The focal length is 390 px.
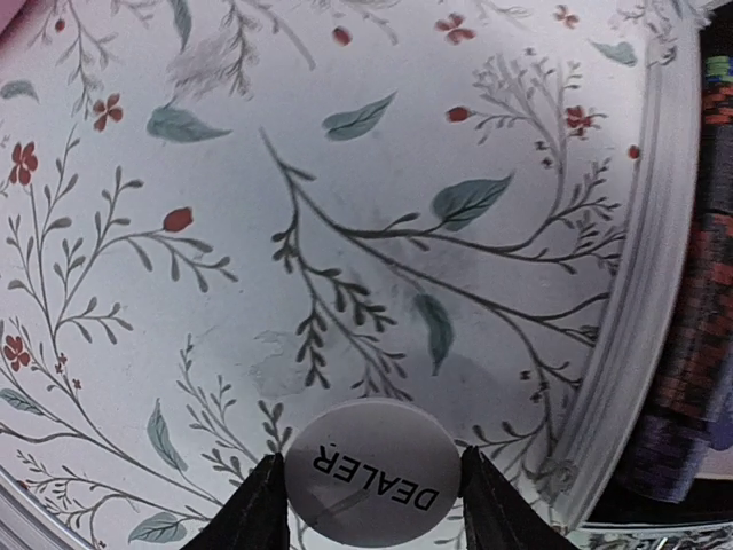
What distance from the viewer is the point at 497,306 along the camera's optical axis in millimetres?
126

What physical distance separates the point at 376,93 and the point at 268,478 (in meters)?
0.118

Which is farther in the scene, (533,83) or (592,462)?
(533,83)

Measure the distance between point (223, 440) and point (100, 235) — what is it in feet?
0.276

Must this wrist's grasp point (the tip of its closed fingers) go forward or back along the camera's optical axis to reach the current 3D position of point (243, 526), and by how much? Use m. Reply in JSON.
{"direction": "back", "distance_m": 0.033}

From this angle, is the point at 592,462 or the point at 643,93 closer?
the point at 592,462

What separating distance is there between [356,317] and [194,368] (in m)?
0.058

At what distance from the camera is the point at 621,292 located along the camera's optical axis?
123mm

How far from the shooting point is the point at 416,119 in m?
0.123

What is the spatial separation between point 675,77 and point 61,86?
9.71 inches

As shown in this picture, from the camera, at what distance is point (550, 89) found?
126 mm

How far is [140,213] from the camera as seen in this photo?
116 millimetres

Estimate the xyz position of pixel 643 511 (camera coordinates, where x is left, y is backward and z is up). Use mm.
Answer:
(-100, -99, -87)

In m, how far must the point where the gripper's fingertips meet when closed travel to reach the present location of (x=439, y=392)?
0.041

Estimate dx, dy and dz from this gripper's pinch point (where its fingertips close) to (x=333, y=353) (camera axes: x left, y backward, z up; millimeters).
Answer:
(12, -29, 26)

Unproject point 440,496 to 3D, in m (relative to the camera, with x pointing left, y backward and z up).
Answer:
(-0.019, -0.089, -0.058)

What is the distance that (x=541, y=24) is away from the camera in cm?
12.5

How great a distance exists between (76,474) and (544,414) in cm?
19.1

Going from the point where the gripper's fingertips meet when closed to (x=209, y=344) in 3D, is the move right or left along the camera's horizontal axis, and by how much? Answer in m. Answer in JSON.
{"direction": "left", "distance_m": 0.054}

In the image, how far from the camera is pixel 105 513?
0.384ft

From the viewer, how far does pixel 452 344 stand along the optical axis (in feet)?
0.412

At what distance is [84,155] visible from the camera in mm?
114

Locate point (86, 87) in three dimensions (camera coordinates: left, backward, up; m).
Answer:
(0.110, -0.113, 0.072)

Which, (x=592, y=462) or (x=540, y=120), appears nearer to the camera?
(x=592, y=462)

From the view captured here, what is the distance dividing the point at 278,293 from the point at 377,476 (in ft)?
0.205
